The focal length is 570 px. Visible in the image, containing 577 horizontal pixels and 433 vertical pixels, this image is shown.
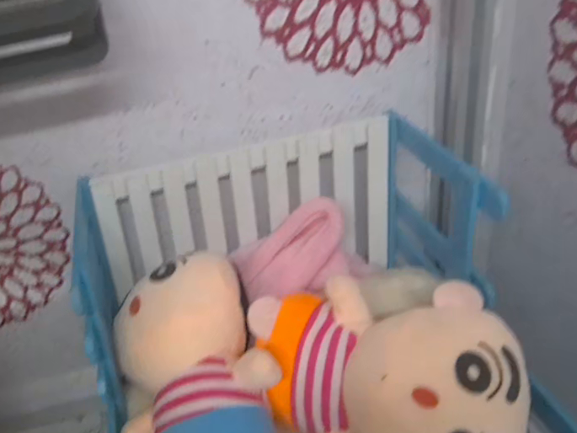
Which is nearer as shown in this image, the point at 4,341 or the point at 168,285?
the point at 168,285

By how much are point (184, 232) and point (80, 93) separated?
0.149m

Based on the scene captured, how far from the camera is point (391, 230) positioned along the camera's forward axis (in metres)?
0.578

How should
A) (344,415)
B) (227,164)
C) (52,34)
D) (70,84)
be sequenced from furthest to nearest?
(227,164)
(70,84)
(344,415)
(52,34)

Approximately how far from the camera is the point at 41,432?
20.10 inches

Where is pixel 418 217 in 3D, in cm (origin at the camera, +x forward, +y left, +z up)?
(53.1, -10.7, -0.1)

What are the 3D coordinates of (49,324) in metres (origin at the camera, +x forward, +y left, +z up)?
(0.536, 0.244, -0.102)

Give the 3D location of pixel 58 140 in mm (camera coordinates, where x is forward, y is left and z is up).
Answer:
(466, 203, 63)

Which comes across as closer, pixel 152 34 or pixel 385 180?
pixel 152 34

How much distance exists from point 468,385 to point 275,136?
0.266 meters

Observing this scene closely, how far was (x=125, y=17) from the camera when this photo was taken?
1.462ft

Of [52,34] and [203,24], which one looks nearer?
[52,34]

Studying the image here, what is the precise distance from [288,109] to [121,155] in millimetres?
157

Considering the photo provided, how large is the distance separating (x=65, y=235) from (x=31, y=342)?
0.119 m

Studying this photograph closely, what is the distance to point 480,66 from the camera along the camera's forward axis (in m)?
0.518

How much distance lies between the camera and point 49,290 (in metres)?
0.521

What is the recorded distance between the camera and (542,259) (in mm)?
527

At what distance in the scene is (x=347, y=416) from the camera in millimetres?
393

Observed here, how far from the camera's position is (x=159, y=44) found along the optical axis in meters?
0.464

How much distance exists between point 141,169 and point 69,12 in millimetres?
167

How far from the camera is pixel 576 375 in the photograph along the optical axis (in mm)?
517

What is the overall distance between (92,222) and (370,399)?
26.3cm

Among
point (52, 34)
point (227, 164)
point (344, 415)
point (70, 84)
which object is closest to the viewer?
point (52, 34)
